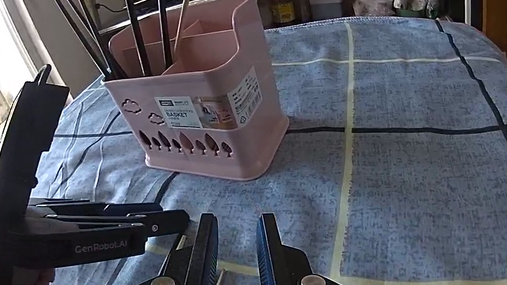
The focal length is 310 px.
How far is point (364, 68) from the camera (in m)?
0.367
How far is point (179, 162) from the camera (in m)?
0.308
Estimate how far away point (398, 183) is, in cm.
21.8
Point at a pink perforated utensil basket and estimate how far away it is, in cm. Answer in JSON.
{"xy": [212, 118], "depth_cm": 24.6}
